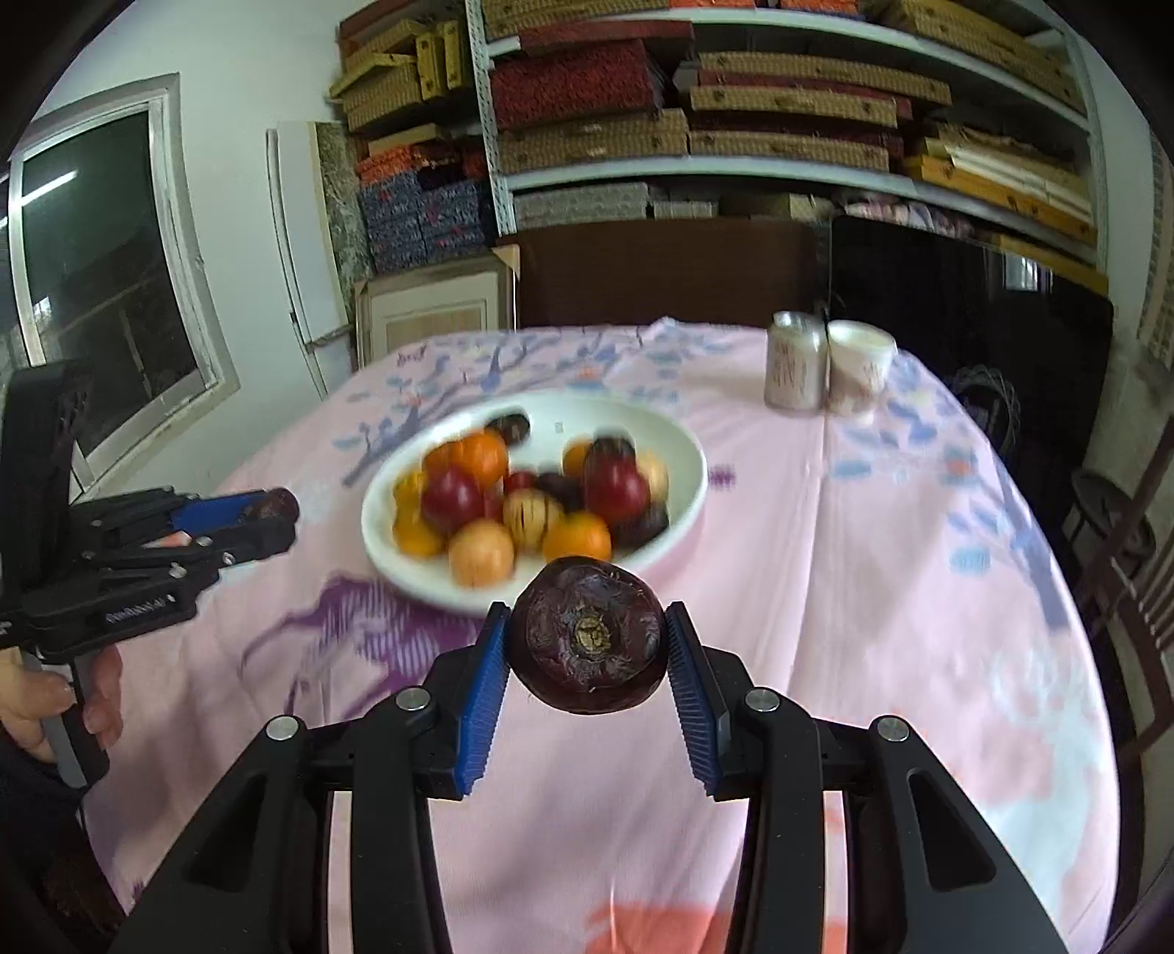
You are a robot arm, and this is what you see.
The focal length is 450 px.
Estimate the offset from the camera to the paper cup in centimeters, expressed along x right, y down, z forward. Answer: [24.9, -13.5, 34.3]
